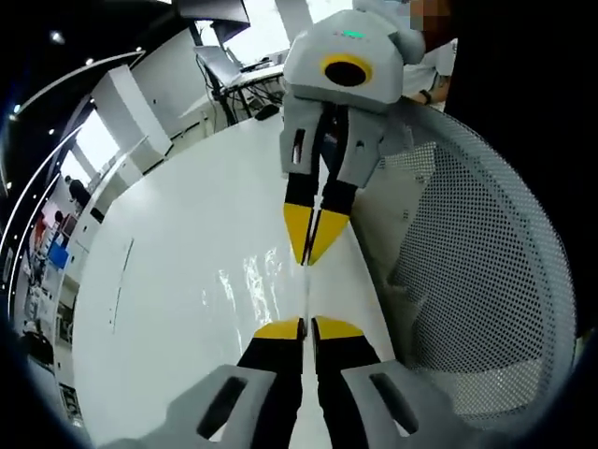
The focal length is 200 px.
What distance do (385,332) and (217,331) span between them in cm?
22.2

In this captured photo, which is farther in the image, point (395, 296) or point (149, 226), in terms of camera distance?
point (149, 226)

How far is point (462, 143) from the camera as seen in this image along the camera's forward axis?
0.132m

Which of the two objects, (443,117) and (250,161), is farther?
(250,161)

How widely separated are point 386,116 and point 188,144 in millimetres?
4090

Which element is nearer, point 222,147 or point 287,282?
point 287,282

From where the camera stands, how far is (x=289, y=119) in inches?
5.62

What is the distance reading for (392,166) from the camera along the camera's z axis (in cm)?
23.2

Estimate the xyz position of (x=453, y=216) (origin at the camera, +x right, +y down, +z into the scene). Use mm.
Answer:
(152, -9, 159)

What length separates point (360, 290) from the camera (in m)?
0.224

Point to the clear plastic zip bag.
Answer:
[257, 282]

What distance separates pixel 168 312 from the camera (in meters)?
0.266

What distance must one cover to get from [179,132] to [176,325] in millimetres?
5098

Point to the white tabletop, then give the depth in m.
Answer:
[177,253], 0.344 m

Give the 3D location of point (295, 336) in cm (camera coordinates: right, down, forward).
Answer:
(-0.4, 5.9, 9.4)

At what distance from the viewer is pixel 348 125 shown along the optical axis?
14.4 centimetres

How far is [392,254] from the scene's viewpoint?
0.239m

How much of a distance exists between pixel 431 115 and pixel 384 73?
0.110 metres

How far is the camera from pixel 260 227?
324mm
